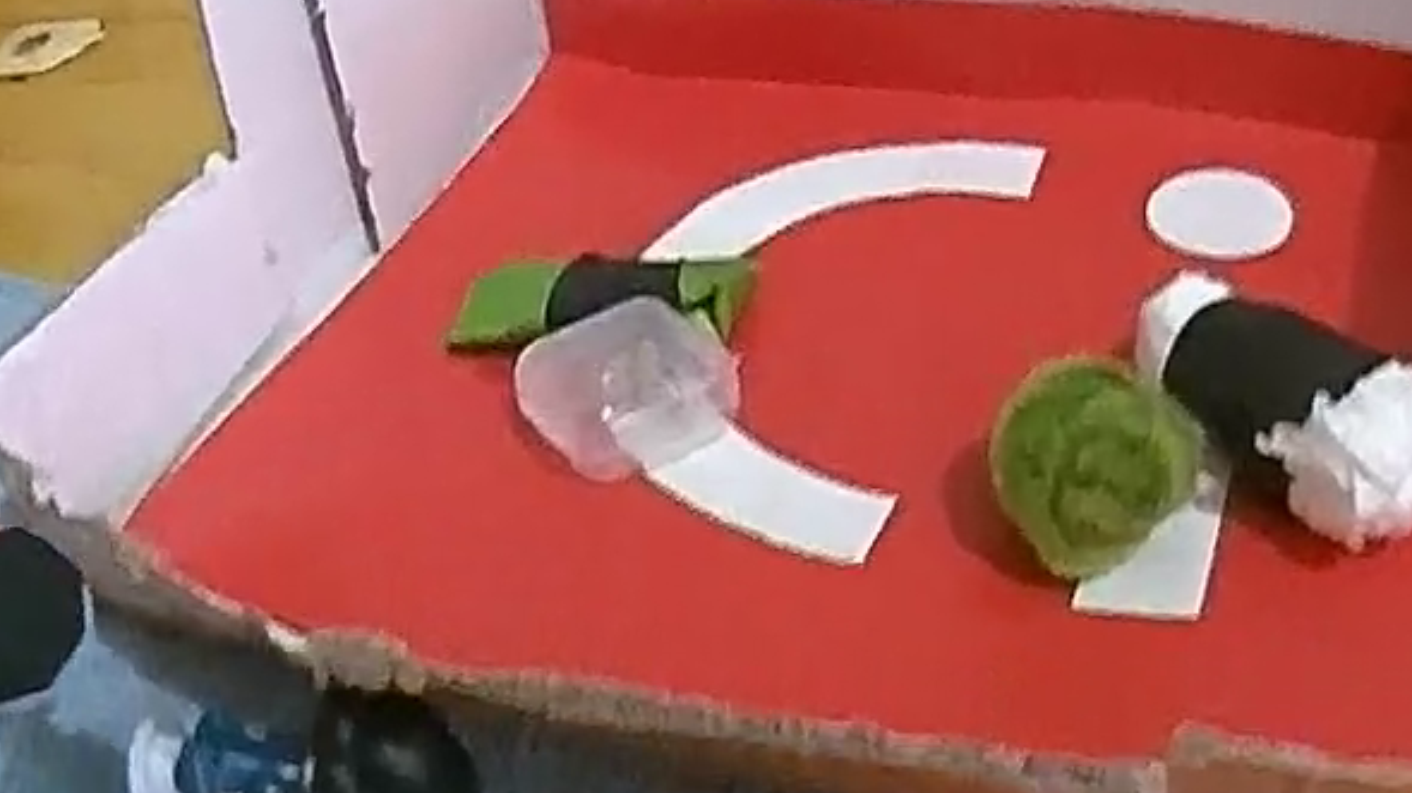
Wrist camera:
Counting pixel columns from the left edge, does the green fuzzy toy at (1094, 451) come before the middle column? No.
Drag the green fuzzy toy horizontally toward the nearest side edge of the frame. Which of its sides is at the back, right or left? Left.
